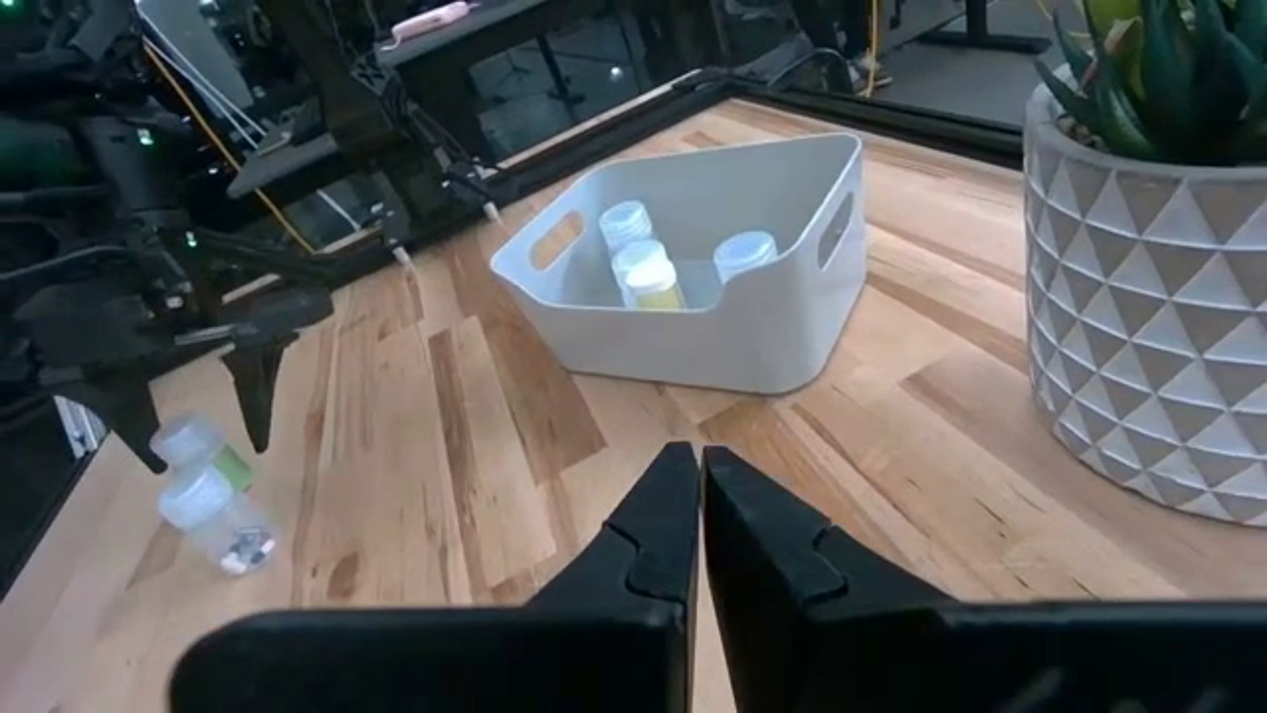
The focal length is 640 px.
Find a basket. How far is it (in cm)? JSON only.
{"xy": [763, 325], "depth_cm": 30.1}
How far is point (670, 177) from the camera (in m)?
0.433
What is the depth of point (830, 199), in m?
0.299
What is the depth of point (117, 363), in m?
0.323
